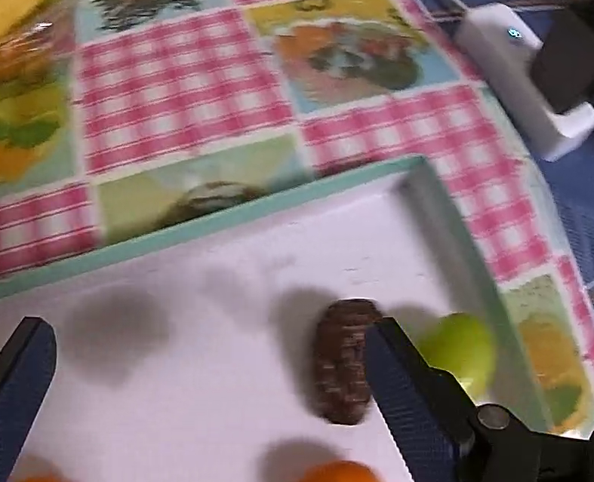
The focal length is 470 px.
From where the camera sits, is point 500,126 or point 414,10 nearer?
point 500,126

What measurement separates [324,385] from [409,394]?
10.5 centimetres

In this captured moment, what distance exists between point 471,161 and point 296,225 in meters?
0.113

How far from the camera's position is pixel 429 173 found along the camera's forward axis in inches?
8.88

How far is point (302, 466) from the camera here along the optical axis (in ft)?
0.638

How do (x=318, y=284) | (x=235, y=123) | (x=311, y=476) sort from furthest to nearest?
1. (x=235, y=123)
2. (x=318, y=284)
3. (x=311, y=476)

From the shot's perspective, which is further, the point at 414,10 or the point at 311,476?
the point at 414,10

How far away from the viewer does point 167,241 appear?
0.209 meters

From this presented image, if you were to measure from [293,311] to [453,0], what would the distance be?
10.42 inches

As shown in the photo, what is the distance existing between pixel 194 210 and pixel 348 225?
8.0cm

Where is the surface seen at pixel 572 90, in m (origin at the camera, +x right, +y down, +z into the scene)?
(0.171, -0.083, 0.234)

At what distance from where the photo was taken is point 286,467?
0.637ft

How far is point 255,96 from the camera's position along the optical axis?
0.854ft

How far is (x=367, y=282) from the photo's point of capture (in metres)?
0.229

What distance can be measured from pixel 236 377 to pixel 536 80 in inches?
9.83

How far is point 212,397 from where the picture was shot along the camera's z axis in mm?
203

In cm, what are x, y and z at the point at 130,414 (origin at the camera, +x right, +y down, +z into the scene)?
(-7.4, 8.3, 19.6)

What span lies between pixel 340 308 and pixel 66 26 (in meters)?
0.238

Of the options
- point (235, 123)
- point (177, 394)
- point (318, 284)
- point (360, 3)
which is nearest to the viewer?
point (177, 394)

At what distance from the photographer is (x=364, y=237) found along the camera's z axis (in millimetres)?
238

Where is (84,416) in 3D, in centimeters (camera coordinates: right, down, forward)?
(-9.7, 8.7, 19.3)

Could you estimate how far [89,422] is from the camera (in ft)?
0.630

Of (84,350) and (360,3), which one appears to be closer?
(84,350)
